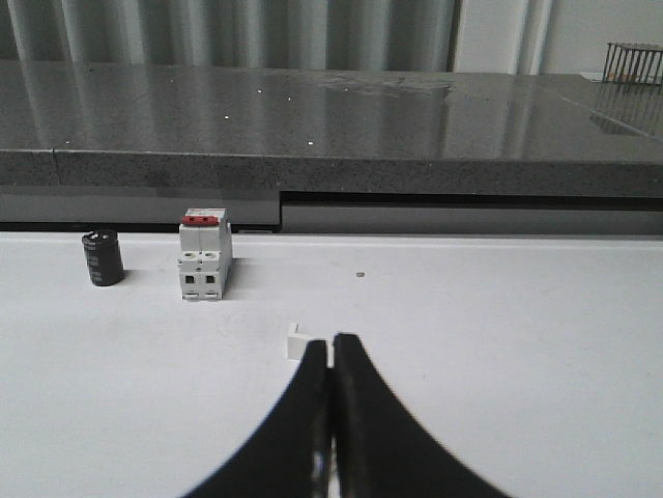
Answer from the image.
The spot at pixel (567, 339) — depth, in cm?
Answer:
roughly 43 cm
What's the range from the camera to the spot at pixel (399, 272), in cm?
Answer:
roughly 52 cm
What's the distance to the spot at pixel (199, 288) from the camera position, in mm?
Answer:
roughly 459 mm
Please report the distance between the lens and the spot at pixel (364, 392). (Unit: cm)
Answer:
roughly 9 cm
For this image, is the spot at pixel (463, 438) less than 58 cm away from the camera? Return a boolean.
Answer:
true
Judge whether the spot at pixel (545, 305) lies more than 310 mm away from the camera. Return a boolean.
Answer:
true
